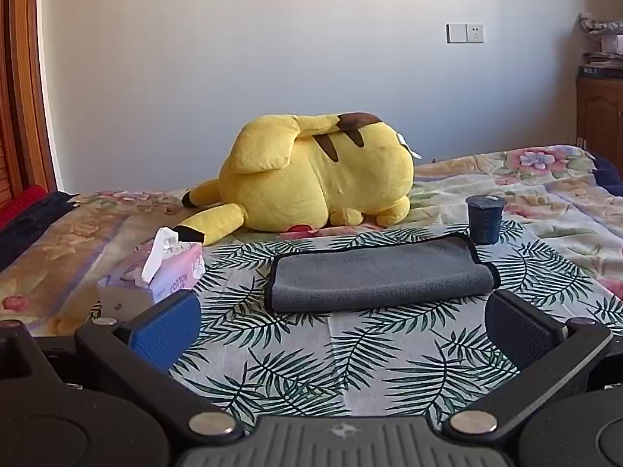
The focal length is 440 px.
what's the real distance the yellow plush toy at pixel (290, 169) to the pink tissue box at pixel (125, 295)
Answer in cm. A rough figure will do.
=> 41
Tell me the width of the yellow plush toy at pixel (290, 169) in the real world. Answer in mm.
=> 212
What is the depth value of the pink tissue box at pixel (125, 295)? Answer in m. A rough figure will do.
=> 0.48
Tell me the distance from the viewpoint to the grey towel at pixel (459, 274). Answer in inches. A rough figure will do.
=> 21
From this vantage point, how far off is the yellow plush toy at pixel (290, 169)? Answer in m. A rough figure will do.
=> 0.82
